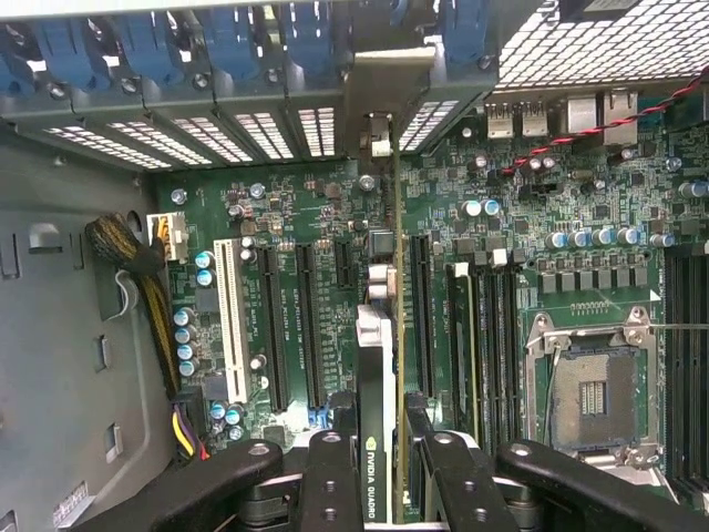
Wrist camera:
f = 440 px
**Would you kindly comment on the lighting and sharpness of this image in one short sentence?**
The scene is brightly and fairly evenly lit, and most of it is reasonably sharp.

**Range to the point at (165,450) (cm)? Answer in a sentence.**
The camera is 23.1 centimetres from the point at (165,450).

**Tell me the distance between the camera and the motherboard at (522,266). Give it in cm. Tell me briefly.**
Close to 24.1 centimetres.

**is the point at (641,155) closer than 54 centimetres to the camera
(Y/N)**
Y.

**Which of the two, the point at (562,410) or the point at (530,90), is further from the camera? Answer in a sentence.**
The point at (562,410) is the farther one.

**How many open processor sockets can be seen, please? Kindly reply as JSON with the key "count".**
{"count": 1}

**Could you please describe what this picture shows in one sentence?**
A black gripper is positioned around an NVIDIA Quadro graphics card standing in a green motherboard inside an open grey computer case.

